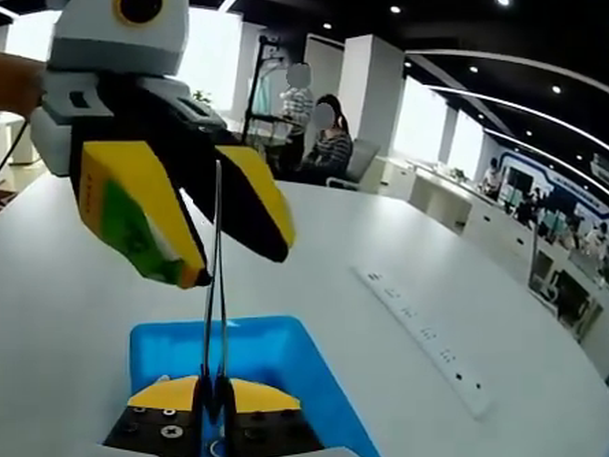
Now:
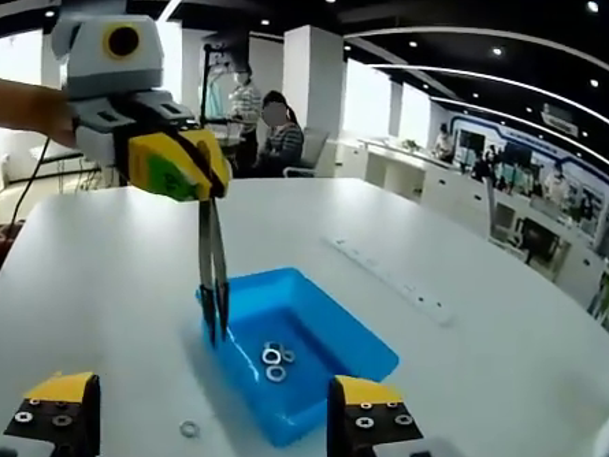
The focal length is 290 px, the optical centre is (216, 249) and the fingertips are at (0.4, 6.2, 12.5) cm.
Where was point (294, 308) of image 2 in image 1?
[282, 373]
